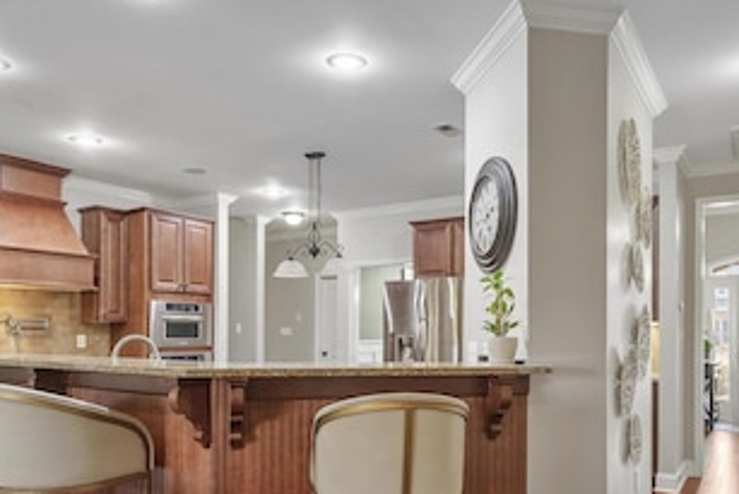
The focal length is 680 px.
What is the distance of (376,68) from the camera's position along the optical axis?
3.69 metres

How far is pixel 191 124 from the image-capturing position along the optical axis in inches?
184

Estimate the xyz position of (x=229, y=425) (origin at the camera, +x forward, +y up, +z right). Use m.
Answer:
(2.38, -0.65, -0.50)

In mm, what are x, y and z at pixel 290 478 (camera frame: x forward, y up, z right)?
(2470, -878, -300)

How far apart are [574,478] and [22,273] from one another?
4.27 m

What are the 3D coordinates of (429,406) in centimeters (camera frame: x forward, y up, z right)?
(197, -48, 18)

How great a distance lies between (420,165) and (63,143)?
269 centimetres

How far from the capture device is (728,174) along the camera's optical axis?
548 cm

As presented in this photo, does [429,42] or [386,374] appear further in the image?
[429,42]

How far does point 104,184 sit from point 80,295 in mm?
1031

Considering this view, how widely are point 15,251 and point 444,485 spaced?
14.1 ft

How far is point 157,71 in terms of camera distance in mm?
3748

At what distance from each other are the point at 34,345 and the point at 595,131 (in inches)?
189

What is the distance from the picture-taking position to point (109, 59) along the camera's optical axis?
359 cm

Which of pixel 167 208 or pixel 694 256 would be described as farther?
pixel 167 208

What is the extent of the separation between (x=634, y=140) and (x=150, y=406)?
265 centimetres

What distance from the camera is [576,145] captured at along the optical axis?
2988 mm

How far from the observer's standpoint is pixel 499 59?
3253 mm

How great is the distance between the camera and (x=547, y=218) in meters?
2.93

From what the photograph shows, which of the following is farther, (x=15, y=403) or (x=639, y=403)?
(x=639, y=403)

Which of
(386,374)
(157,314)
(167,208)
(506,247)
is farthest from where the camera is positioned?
(167,208)

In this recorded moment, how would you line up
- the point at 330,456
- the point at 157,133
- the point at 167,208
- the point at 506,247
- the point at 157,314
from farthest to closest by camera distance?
the point at 167,208, the point at 157,314, the point at 157,133, the point at 506,247, the point at 330,456

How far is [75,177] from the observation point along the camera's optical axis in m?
6.03
